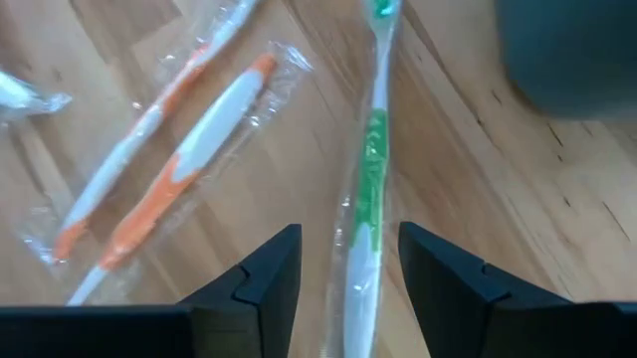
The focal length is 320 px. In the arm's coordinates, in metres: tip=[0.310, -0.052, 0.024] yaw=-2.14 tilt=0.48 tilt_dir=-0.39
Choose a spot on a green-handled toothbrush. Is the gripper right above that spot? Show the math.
Green-handled toothbrush: at (388, 19)
Where the gripper would land: (355, 229)
Error right in the picture ≈ 0.015 m
Error up in the picture ≈ 0.094 m
Picture right, in the arm's axes = (cos(yaw), sin(yaw)) = (cos(-2.14), sin(-2.14)) = (-0.539, -0.842)
Picture up, in the arm's axes = (-sin(yaw), cos(yaw)) = (0.842, -0.539)
Move = error right × picture right + error up × picture up = 0.015 × (-0.539, -0.842) + 0.094 × (0.842, -0.539) = (0.071, -0.063) m
New position = tip + move = (0.310, -0.052) + (0.071, -0.063) = (0.381, -0.115) m
Distance to move = √(0.071² + (-0.063)²) = 0.095 m
Lined up (within 0.02 m)? 0.095 ≥ 0.02, so no
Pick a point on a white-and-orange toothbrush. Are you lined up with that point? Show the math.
White-and-orange toothbrush: at (211, 132)
Where the gripper would land: (355, 229)
Error right in the picture ≈ -0.063 m
Error up in the picture ≈ 0.041 m
Picture right, in the arm's axes = (cos(yaw), sin(yaw)) = (cos(-2.14), sin(-2.14)) = (-0.539, -0.842)
Picture up, in the arm's axes = (-sin(yaw), cos(yaw)) = (0.842, -0.539)
Move = error right × picture right + error up × picture up = -0.063 × (-0.539, -0.842) + 0.041 × (0.842, -0.539) = (0.068, 0.031) m
New position = tip + move = (0.310, -0.052) + (0.068, 0.031) = (0.378, -0.021) m
Distance to move = √(0.068² + 0.031²) = 0.075 m
Lined up (within 0.02 m)? 0.075 ≥ 0.02, so no
